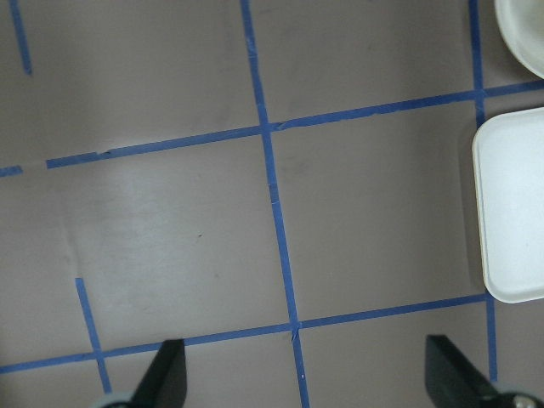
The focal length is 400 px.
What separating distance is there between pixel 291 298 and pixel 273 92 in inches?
9.52

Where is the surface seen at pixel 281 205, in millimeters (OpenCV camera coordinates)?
(9, 1, 455)

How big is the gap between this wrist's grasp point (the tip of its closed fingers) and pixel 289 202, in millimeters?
300

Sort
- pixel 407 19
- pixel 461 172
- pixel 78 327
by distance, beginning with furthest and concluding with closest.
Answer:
pixel 78 327 → pixel 461 172 → pixel 407 19

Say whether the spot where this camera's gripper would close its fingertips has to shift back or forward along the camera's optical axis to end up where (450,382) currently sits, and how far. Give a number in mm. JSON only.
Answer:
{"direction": "back", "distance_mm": 36}

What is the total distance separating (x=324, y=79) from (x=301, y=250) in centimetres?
19.4

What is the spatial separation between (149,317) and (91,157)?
0.661 feet

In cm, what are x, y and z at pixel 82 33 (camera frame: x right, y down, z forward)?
(-20.3, -18.2, 41.9)

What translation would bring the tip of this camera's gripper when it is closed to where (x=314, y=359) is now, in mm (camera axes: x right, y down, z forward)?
(38, 136, 333)

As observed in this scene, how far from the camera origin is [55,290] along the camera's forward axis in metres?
0.48

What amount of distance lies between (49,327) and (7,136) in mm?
233

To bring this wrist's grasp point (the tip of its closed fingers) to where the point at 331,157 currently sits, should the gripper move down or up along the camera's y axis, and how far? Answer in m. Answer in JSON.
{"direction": "up", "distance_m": 0.110}

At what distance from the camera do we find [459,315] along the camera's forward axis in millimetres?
482

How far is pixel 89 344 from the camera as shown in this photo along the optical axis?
489 mm

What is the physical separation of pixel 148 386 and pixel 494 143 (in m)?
0.45

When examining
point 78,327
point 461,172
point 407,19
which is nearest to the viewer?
point 407,19

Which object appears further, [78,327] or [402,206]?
[78,327]

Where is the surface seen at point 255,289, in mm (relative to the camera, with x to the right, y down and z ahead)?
(-22, 103, 475)

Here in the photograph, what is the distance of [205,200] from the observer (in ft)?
1.49

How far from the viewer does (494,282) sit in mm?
471

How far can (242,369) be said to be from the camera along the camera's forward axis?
0.50 m

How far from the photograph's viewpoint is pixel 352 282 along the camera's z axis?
47.3 centimetres

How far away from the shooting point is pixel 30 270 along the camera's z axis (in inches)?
18.54

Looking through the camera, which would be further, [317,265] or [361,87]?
[317,265]

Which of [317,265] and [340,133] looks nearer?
[340,133]

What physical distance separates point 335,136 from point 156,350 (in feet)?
1.11

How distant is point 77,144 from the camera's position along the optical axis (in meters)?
0.44
